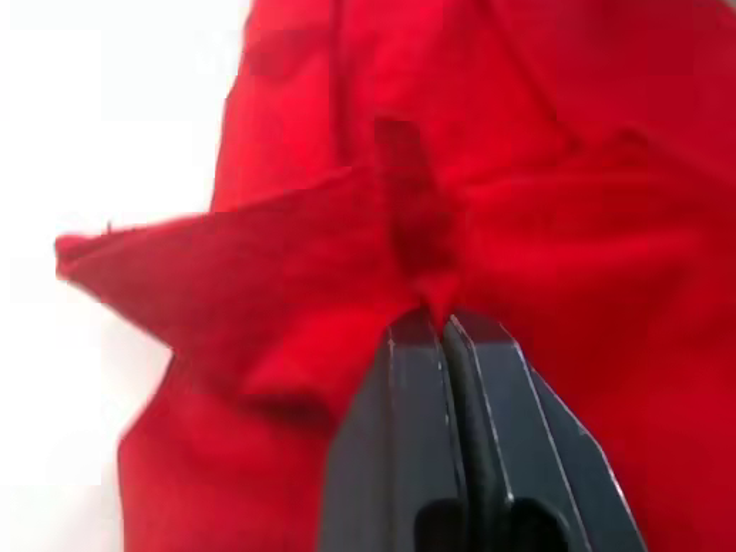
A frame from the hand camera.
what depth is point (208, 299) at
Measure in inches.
Depth: 4.3 inches.
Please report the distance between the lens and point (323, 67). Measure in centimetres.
17.8 centimetres.
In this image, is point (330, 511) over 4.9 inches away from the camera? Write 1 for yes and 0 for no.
0
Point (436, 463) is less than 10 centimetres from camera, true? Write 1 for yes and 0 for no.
1
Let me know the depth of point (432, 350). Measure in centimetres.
Point (432, 350) sits about 7.4 centimetres away.
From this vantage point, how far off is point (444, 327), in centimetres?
I'd estimate 8.7 centimetres.
